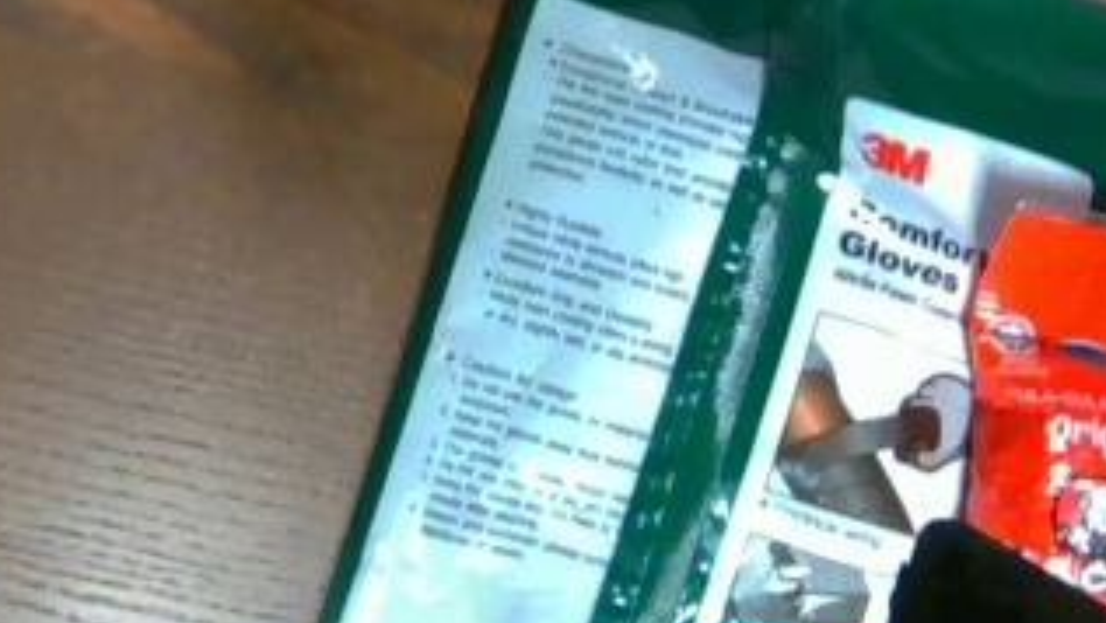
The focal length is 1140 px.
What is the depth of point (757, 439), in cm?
23.3
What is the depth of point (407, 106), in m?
0.249
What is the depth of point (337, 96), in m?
0.248
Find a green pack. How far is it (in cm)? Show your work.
Position in the image: (792, 89)
Edges: (423, 297), (960, 470)
Apparent span = sqrt((960 - 423)**2 + (470 - 297)**2) = 564 px
True span ~ 11.6 cm
Distance from the camera = focal length * true span / apparent span = 1140 * 11.6 / 564 = 23.4 cm
